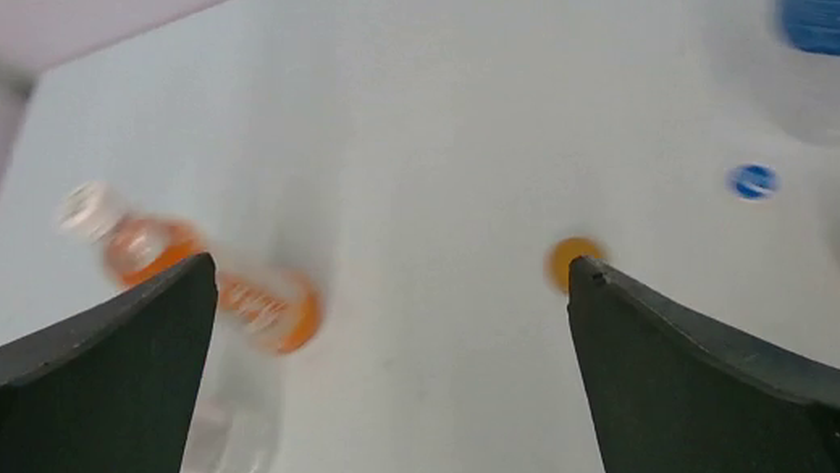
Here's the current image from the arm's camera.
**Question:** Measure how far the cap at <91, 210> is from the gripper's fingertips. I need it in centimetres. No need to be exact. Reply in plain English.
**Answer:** The cap at <91, 210> lies roughly 25 centimetres from the fingertips.

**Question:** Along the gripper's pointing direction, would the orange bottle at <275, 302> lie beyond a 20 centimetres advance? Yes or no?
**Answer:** no

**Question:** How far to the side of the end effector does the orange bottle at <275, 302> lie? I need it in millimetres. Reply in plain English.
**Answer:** To line the gripper up with the orange bottle at <275, 302>, it needs to move 83 millimetres left.

